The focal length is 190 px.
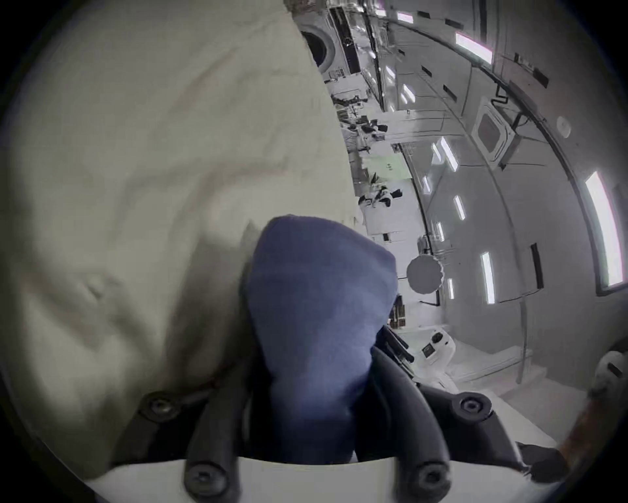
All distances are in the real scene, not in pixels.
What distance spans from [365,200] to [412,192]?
182.9 centimetres

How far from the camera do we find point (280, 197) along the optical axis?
166mm

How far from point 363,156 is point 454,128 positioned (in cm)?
417.4

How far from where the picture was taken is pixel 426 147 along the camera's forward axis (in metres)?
5.746

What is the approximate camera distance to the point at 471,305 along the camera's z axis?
4360mm

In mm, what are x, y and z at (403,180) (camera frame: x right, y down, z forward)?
(2606, -2080, 4807)

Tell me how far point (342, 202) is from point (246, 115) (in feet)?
1.331

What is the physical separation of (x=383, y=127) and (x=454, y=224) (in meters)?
3.601

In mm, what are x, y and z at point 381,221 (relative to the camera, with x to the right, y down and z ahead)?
(1824, -824, 4835)

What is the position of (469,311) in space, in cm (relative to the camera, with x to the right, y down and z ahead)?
(494.8, 189.6, 439.7)

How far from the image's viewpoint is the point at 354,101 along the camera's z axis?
501.6cm

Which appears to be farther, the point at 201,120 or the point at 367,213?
the point at 367,213

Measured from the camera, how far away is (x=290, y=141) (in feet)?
0.624

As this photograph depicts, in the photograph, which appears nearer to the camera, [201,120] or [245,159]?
[201,120]

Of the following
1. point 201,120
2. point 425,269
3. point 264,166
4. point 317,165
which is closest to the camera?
point 201,120

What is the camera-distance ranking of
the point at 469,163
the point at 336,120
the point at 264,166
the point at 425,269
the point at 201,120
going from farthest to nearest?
the point at 469,163 > the point at 425,269 > the point at 336,120 > the point at 264,166 > the point at 201,120

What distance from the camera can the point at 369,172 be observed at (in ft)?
16.039

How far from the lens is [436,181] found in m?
5.103

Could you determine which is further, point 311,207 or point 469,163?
point 469,163

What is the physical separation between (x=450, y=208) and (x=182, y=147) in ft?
21.606

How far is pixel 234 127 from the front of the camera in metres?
0.102

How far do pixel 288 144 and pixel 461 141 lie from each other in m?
8.575

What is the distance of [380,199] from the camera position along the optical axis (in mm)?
3987
